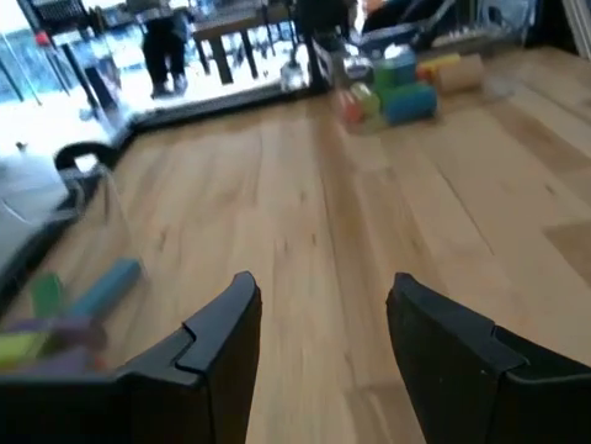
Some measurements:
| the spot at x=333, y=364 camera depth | 0.263 metres |
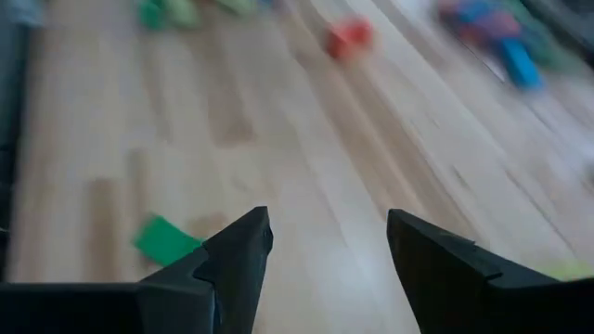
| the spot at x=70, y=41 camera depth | 0.407 metres |
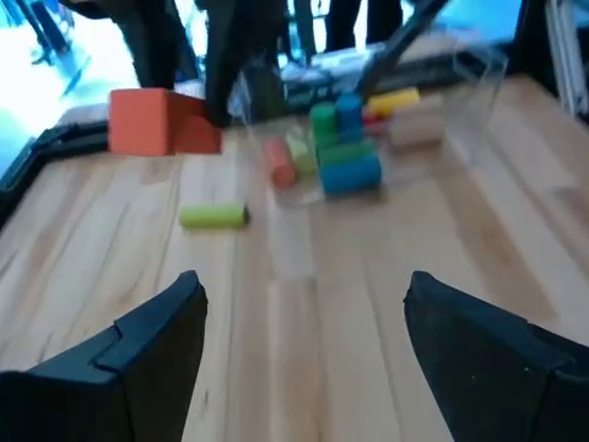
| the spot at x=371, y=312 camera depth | 0.335 metres |
